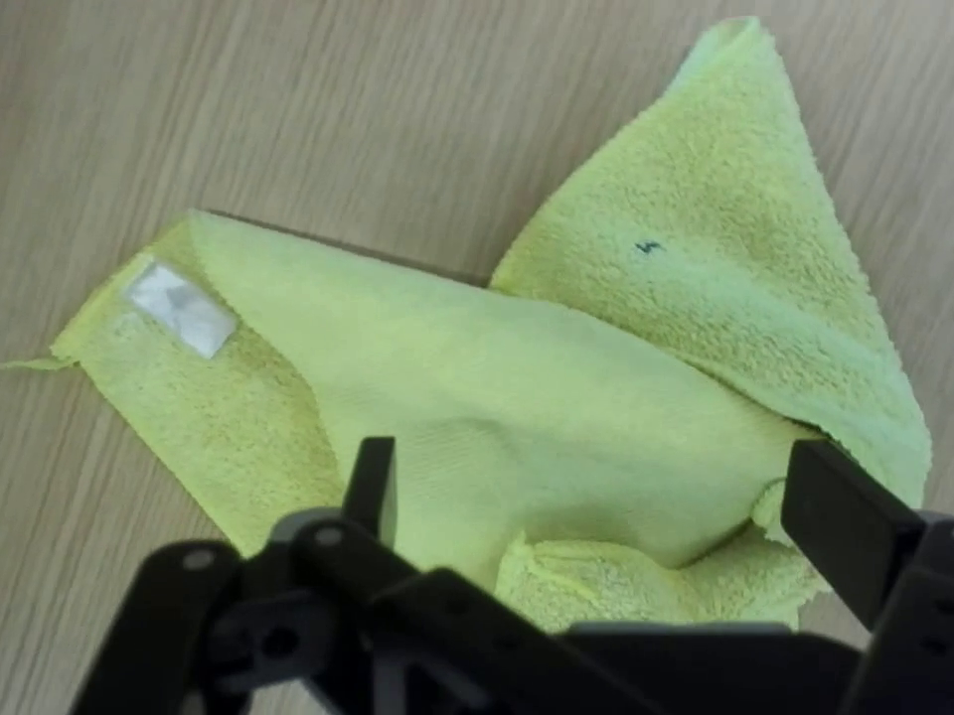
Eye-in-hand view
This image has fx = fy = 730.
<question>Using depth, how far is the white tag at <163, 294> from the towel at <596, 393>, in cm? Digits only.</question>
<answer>15.1</answer>
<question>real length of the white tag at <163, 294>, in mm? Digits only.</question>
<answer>37</answer>
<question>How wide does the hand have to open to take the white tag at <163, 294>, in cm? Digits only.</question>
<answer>1.7</answer>
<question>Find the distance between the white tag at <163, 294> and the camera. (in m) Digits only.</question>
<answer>0.250</answer>
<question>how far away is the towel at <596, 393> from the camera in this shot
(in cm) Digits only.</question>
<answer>20.3</answer>
